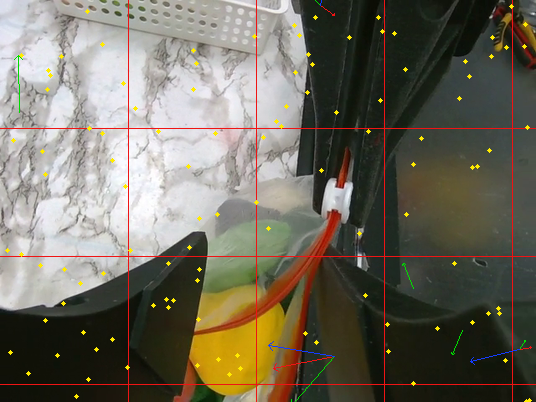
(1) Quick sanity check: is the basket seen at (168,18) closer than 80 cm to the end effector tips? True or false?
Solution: true
